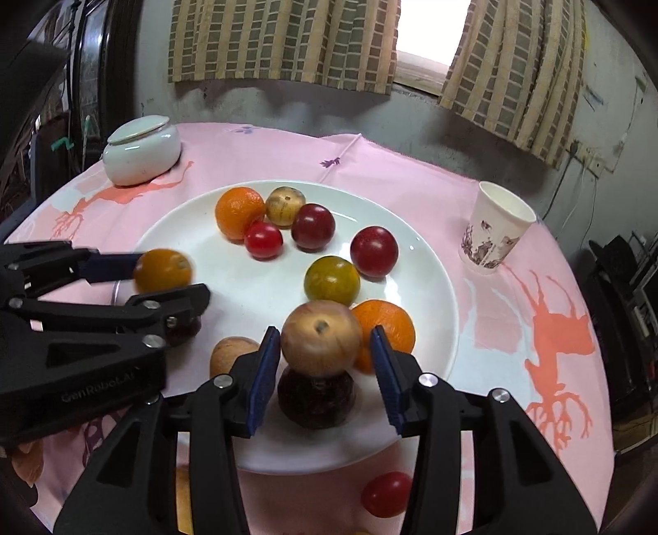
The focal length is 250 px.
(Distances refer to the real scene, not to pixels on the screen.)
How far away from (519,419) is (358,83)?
80.1 cm

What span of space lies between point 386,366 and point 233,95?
108.9 cm

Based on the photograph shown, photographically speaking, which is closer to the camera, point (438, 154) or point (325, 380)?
point (325, 380)

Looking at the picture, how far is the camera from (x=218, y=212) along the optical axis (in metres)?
0.20

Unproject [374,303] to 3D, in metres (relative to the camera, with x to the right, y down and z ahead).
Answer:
(0.028, 0.020, 0.141)

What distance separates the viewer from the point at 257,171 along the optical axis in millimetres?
313

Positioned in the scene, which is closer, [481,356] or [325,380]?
[325,380]

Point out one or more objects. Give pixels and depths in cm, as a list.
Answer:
- tan fruit [321, 337]: 9.9 cm

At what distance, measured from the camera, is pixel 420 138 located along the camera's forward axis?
2.448ft

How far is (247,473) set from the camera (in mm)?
102

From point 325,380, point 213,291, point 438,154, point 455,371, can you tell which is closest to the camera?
point 325,380

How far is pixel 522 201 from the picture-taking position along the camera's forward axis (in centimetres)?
21.2

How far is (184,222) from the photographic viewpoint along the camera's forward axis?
206 mm

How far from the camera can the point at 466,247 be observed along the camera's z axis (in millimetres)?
245

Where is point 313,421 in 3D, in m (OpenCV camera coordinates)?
(-0.006, 0.076, 0.109)

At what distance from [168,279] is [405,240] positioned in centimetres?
19.2

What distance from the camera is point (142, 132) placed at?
0.805 ft

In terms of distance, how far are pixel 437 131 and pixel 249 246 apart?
809mm
